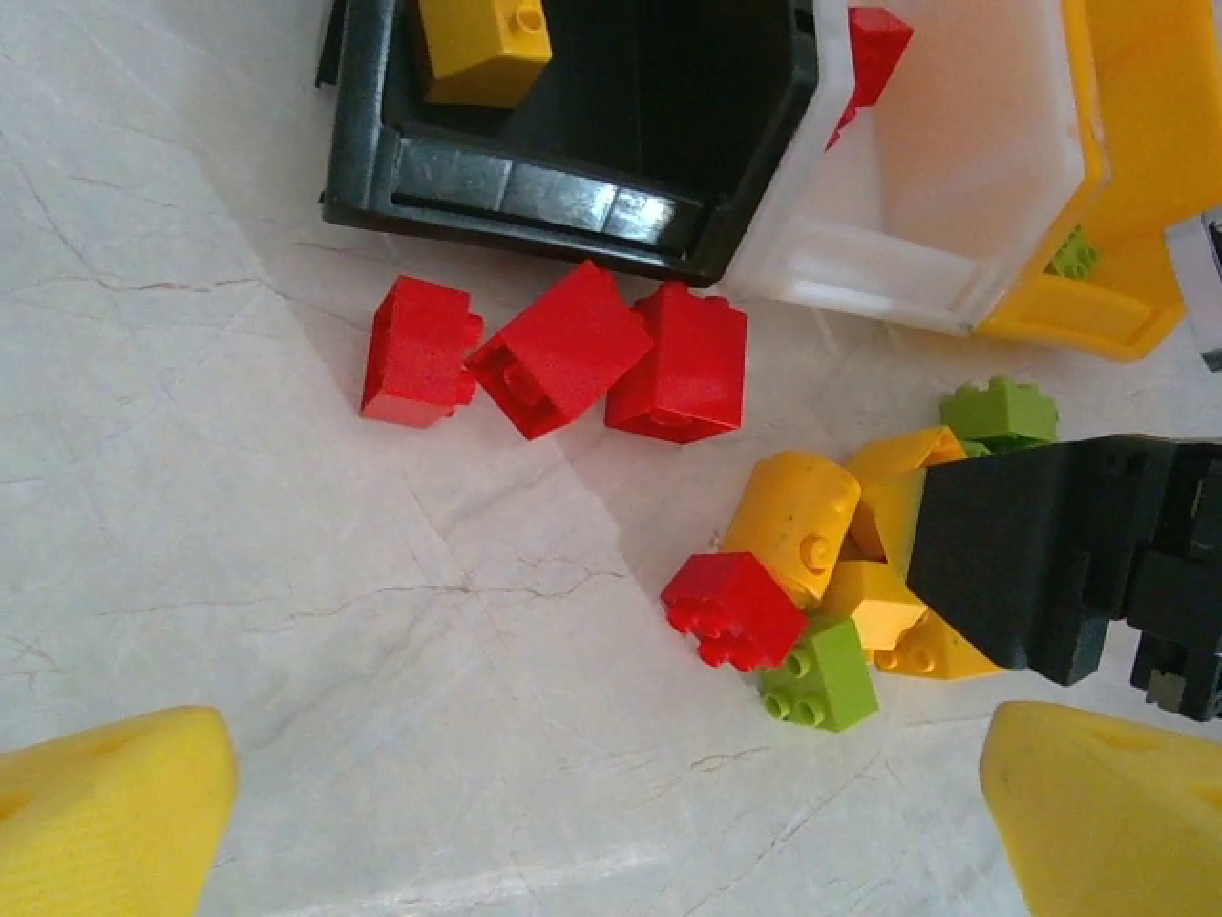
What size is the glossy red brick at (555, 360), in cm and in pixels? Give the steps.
Real span ≈ 4.8 cm
Edge pixels: (499, 405), (626, 304)
Apparent span = sqrt((626 - 499)^2 + (405 - 304)^2) = 162 px
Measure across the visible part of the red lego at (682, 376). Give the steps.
Real span ≈ 4.7 cm
Edge pixels: (667, 440), (701, 299)
Apparent span = sqrt((701 - 667)^2 + (440 - 299)^2) = 145 px
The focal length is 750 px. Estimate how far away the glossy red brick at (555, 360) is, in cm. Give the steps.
Distance from the camera = focal length * real span / apparent span = 750 * 4.8 / 162 = 22.2 cm
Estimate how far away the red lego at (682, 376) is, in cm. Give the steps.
Distance from the camera = focal length * real span / apparent span = 750 * 4.7 / 145 = 24.3 cm
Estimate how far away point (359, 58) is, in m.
0.163
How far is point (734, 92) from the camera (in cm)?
22.0
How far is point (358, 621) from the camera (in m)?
0.201
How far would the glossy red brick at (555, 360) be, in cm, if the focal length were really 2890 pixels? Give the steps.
Distance from the camera = focal length * real span / apparent span = 2890 * 4.8 / 162 = 85.6 cm
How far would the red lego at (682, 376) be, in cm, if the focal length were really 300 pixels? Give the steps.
Distance from the camera = focal length * real span / apparent span = 300 * 4.7 / 145 = 9.7 cm
